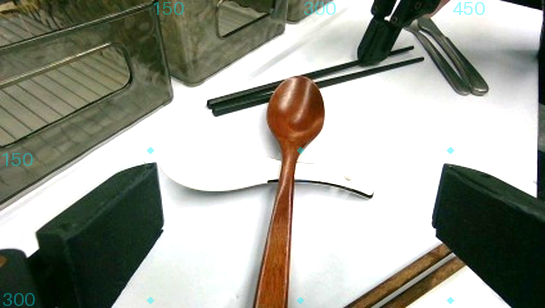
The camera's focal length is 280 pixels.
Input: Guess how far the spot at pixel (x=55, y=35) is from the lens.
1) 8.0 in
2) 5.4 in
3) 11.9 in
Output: 2
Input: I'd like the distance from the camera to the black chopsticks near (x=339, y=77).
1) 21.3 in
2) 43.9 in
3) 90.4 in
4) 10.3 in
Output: 4
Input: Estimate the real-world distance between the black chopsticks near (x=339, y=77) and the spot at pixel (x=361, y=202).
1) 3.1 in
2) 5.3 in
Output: 2
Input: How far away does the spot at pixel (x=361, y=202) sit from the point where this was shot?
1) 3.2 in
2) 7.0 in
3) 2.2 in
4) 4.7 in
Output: 2
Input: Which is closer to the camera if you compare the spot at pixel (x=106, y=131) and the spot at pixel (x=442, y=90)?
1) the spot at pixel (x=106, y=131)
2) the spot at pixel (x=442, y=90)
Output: 1
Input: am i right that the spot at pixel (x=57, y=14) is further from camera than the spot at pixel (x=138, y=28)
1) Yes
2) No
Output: 1
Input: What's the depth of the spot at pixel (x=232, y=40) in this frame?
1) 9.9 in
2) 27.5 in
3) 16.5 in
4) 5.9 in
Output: 1
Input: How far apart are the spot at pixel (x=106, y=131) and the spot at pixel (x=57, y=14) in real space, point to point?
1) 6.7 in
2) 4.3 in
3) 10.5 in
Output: 1
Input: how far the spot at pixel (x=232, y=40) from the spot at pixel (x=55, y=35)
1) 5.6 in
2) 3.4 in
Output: 1
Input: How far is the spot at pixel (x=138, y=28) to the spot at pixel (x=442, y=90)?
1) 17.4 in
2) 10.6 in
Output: 2
